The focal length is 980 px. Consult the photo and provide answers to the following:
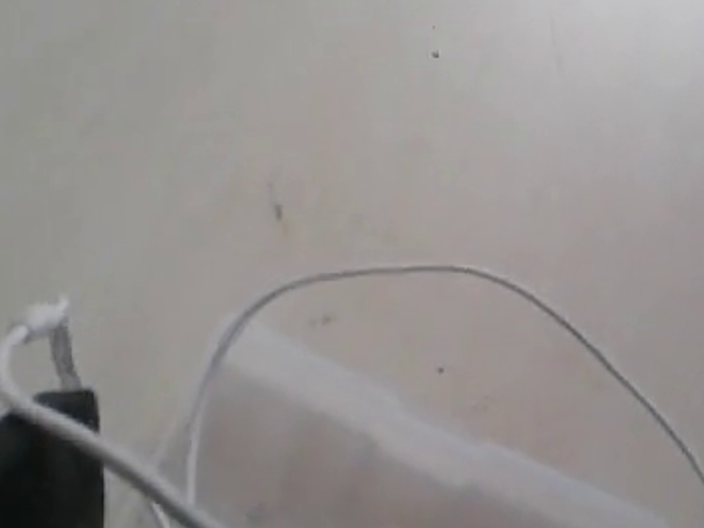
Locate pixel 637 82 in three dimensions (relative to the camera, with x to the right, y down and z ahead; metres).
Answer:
(0.088, -0.056, 0.296)

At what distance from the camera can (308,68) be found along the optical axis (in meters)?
0.283

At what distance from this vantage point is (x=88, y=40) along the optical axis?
0.278m

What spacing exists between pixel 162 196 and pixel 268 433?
0.226ft

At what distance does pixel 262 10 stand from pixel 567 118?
0.096 meters

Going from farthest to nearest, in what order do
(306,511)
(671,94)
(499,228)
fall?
1. (671,94)
2. (499,228)
3. (306,511)

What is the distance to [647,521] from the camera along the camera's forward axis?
23.5cm

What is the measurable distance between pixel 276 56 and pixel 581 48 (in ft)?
0.312

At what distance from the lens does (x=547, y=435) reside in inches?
9.52

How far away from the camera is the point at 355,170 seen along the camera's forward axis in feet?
0.884

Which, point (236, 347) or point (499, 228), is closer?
point (236, 347)

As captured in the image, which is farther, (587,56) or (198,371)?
(587,56)

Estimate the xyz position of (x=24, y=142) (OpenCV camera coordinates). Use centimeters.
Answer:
(-8.4, -3.2, 26.1)

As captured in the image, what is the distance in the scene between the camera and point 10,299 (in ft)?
0.795

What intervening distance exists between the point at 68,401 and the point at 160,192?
0.151 m

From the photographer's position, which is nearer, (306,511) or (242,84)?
(306,511)

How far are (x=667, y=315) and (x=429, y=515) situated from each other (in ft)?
0.281

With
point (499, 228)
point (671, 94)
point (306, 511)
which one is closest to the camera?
point (306, 511)

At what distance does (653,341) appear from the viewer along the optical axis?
257 millimetres

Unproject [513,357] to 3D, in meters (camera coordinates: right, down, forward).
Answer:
(0.041, 0.024, 0.250)

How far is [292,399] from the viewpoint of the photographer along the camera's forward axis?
0.238m

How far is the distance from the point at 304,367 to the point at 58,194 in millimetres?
77

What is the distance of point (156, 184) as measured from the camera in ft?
0.855
